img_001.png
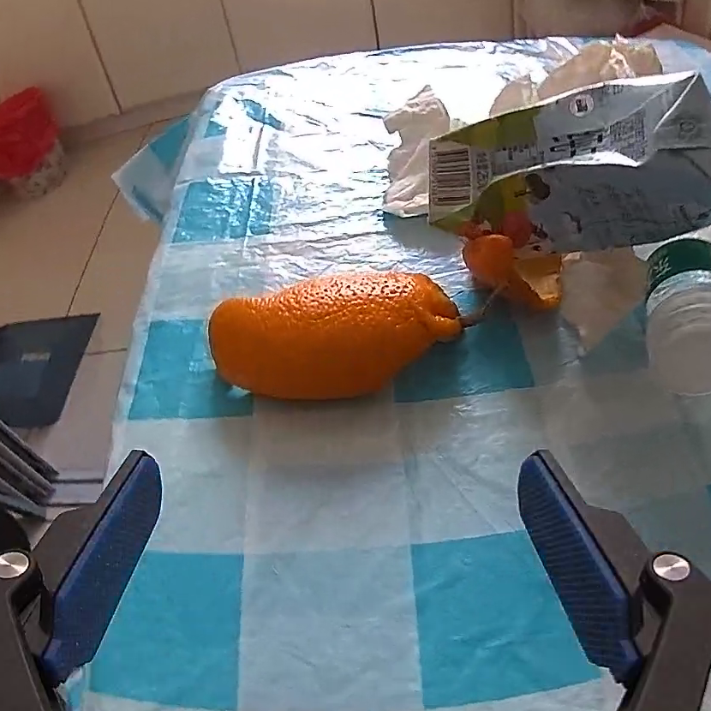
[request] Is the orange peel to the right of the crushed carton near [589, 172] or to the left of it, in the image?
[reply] Left
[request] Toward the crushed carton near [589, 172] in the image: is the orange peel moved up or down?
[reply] Up
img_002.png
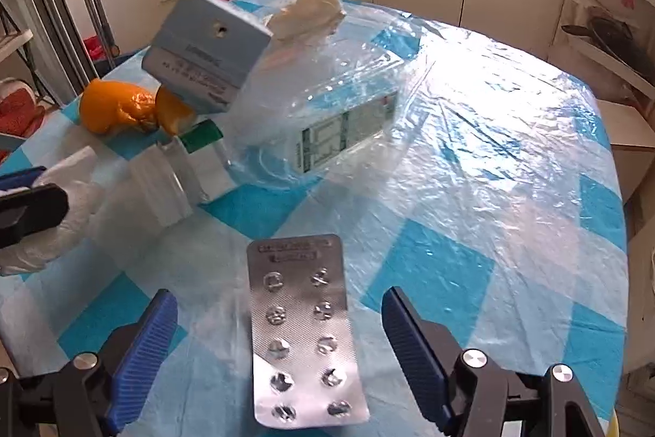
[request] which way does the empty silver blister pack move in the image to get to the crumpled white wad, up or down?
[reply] Up
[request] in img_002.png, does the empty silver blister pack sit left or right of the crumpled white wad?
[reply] Right
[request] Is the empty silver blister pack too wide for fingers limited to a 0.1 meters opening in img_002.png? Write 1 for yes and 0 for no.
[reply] 0
